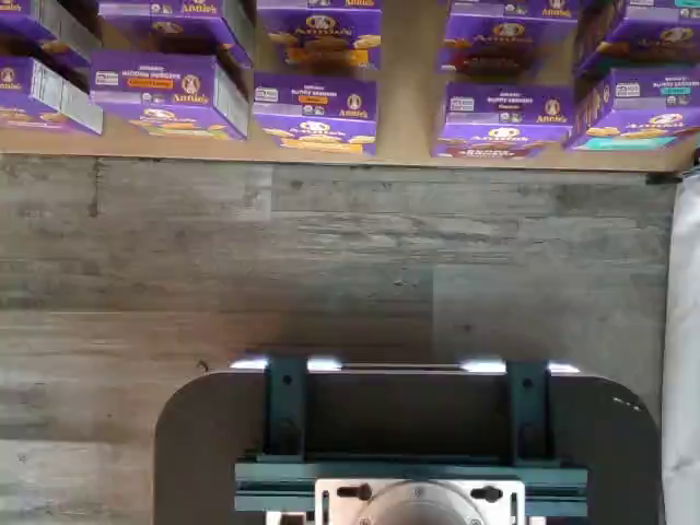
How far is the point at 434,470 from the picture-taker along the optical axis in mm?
602

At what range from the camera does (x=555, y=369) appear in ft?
2.260

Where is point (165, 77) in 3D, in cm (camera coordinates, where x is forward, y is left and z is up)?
(72.6, 21.2, 21.6)

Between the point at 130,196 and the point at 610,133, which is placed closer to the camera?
the point at 610,133

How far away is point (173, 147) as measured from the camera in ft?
3.058

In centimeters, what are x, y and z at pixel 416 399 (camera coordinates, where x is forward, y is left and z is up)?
(66.9, -5.8, -12.7)

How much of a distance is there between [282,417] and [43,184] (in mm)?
614

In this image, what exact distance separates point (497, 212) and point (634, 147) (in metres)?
0.208

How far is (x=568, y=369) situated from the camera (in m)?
0.696

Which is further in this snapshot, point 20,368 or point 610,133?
point 20,368

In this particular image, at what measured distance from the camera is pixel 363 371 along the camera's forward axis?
0.679 meters

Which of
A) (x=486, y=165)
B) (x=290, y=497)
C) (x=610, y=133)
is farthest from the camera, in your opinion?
(x=486, y=165)

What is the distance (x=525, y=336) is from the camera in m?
0.989

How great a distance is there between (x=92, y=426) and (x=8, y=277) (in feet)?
0.858

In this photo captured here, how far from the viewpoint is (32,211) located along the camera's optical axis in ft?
3.326

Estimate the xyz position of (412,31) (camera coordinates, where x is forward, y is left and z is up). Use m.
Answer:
(0.913, -0.074, 0.335)

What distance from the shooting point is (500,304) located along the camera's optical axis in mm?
990

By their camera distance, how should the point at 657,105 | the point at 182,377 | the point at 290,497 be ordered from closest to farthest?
the point at 290,497, the point at 657,105, the point at 182,377

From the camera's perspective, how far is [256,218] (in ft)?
3.283

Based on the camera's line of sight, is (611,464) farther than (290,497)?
Yes

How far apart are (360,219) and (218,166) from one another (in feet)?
0.754

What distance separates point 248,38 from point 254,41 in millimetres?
35

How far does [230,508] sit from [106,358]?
0.435m
